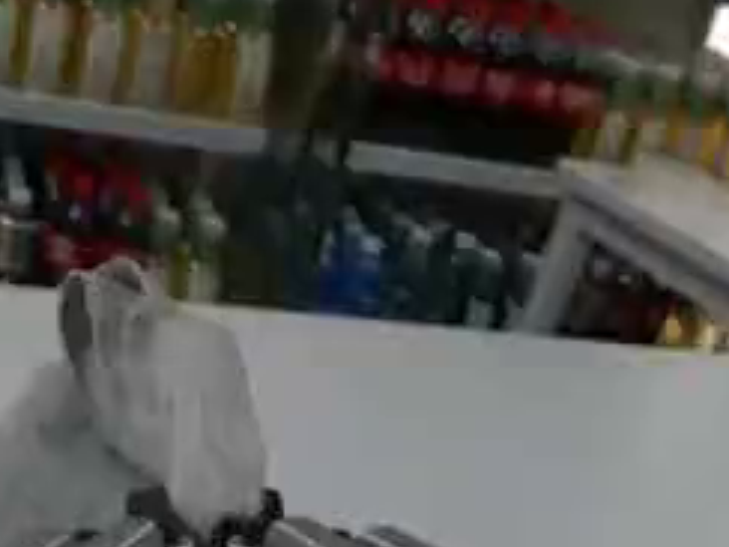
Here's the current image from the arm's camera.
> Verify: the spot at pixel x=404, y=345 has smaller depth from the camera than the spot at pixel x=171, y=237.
Yes
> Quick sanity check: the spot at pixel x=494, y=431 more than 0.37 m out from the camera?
Yes
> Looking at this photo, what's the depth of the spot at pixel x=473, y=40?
1.55 m
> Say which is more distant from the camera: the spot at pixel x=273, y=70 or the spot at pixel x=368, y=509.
The spot at pixel x=273, y=70
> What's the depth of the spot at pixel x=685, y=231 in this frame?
1.28 m
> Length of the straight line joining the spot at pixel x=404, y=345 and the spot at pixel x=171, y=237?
0.81 m
